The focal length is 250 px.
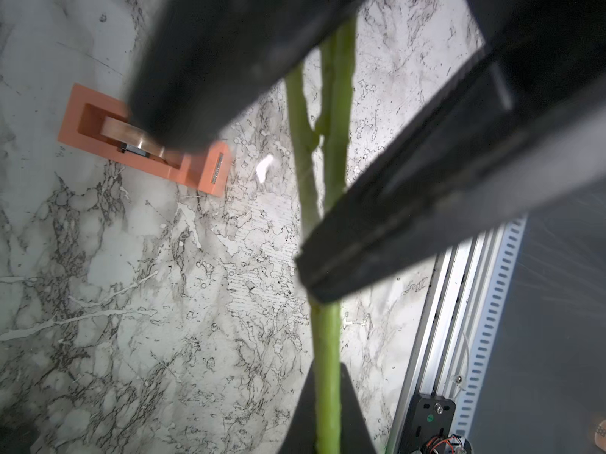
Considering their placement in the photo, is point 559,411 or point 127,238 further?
point 559,411

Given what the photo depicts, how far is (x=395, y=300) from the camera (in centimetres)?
32.5

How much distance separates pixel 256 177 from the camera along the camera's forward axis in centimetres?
28.2

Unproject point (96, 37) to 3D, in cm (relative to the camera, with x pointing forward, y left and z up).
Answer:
(24.7, 18.5, 16.1)

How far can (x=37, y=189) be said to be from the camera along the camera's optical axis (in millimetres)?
246

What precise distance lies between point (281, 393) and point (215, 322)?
0.113 m

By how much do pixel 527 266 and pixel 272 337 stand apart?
0.394 metres

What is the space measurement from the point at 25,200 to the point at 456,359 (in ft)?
1.703

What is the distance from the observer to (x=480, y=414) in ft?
1.201

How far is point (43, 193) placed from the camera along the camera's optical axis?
0.247 meters

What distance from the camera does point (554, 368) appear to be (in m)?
0.395

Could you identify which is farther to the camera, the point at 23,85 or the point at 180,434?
the point at 180,434

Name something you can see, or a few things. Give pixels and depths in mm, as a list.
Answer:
- orange tape (82,129): 205 mm
- small white scrap (264,171): 283 mm

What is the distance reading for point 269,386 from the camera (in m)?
0.299

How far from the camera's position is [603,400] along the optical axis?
1.402ft

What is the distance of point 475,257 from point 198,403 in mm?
392

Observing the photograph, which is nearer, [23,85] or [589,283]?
[23,85]

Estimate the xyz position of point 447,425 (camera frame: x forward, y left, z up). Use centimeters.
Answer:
(34.0, -20.4, -26.2)
